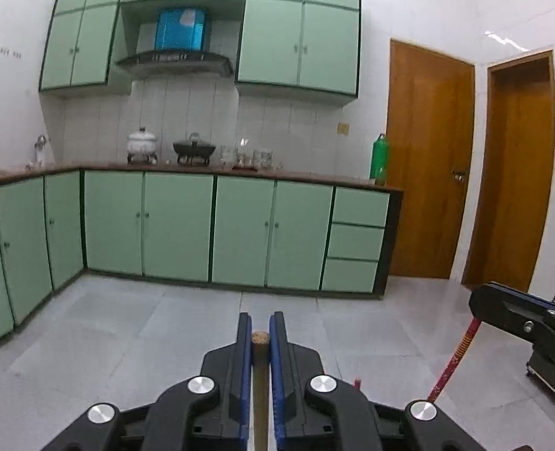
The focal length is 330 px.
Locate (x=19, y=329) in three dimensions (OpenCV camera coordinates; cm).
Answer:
(-130.6, 52.3, 119.5)

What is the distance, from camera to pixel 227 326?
5.407 feet

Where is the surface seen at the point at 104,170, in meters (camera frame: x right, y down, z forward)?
(-1.115, -0.366, 1.861)

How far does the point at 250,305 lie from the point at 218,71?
163.2cm

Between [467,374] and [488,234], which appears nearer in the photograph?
[467,374]

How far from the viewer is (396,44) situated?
2.229 m

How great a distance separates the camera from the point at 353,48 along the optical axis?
184.3cm

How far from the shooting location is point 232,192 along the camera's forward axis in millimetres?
1932

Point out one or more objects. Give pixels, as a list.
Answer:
- plain wooden chopstick (260, 433)

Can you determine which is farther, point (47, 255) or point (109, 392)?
point (47, 255)

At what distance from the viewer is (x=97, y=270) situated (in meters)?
2.013

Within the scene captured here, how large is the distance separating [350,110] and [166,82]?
1440 mm

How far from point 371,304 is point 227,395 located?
214.9cm

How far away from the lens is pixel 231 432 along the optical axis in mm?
66

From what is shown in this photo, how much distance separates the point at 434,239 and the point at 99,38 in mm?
3110

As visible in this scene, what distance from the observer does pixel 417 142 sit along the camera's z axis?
95.60 inches

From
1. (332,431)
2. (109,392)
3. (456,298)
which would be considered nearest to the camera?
(332,431)

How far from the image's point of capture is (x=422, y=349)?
154.1 cm
